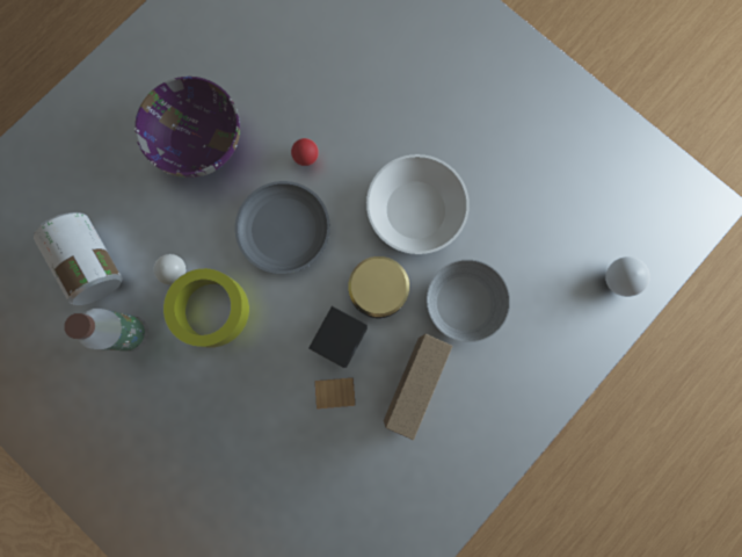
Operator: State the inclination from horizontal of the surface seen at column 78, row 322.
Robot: 0°.
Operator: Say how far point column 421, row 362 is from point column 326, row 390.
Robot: 15.8 cm.
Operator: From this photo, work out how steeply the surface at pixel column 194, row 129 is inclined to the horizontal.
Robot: 0°.
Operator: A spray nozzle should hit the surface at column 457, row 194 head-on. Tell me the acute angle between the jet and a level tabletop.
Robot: 36°.
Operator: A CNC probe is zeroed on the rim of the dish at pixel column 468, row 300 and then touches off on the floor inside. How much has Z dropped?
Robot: 3.9 cm.
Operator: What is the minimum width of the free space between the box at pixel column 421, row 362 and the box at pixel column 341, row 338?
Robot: 7.1 cm.
